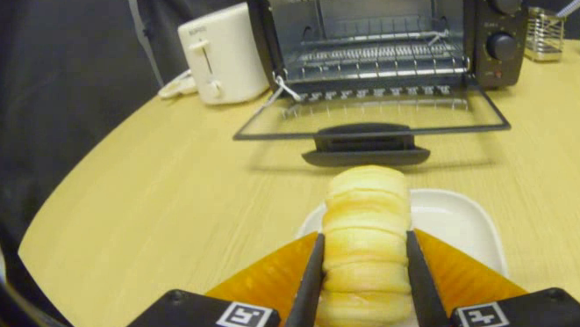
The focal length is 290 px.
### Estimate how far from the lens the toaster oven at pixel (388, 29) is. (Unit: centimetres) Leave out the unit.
43.3

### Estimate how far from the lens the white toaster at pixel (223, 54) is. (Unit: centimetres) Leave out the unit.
37.6

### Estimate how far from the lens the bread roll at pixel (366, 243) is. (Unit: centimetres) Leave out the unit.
12.6

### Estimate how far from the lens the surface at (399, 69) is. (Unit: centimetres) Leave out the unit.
30.6

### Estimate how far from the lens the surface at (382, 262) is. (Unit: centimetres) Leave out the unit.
11.8

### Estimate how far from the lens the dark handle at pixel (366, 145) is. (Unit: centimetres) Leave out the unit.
22.3

